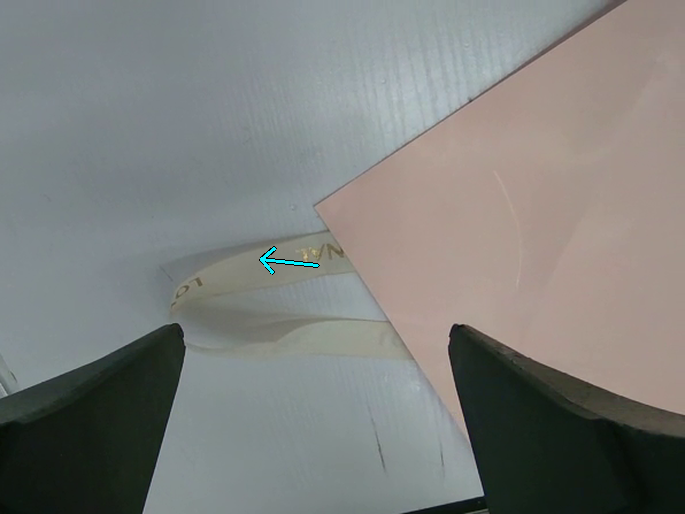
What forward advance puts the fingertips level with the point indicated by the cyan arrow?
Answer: 3.4 inches
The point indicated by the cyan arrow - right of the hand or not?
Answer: No
